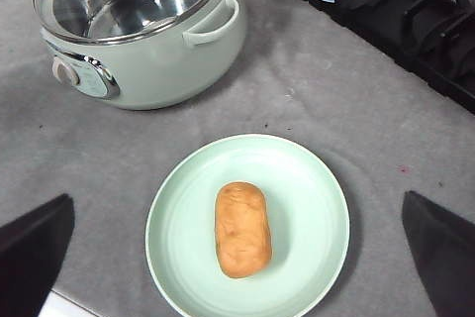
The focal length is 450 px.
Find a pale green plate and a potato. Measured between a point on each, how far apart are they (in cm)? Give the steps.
Pale green plate: pixel (307, 210), depth ≈ 45.3 cm
Potato: pixel (241, 225), depth ≈ 41.0 cm
Gap across the image ≈ 6.7 cm
Depth gap = 45.3 − 41.0 = 4.3 cm
Distance = √(gap across the image² + depth gap²) = √(6.7² + 4.3²) = 8.0 cm
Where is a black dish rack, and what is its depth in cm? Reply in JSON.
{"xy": [411, 11], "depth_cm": 51.0}
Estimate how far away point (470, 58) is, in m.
0.521
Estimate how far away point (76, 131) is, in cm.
57.9
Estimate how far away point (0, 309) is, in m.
0.084
